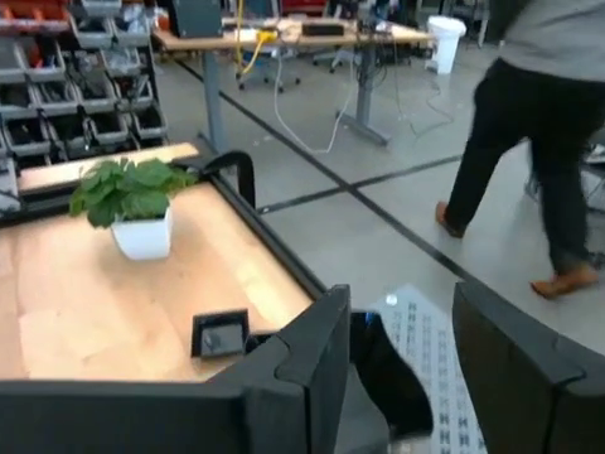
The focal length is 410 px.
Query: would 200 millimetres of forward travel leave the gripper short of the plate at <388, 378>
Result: nope
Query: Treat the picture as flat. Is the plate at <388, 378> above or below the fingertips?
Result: below
